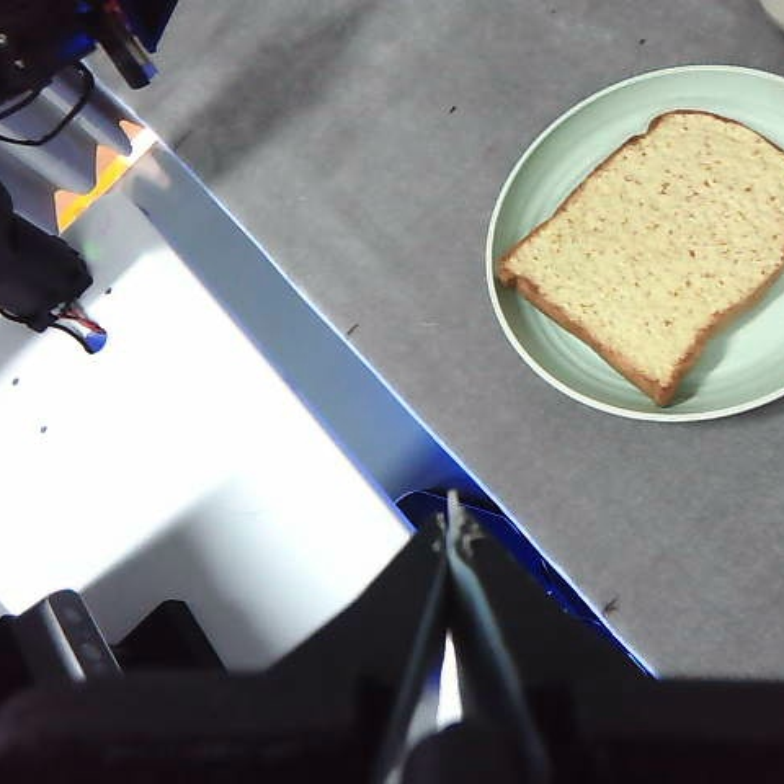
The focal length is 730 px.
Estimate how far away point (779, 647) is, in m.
0.330
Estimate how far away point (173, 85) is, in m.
0.562
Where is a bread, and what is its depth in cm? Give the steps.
Location: (673, 237)
Edges: (580, 338), (755, 133)
Apparent size = √((755 - 580)² + (338 - 133)²) = 270 px
True size ≈ 14.1 cm
Depth = focal length · true size / apparent size = 730 · 14.1 / 270 = 38.1 cm
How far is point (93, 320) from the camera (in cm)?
50.2
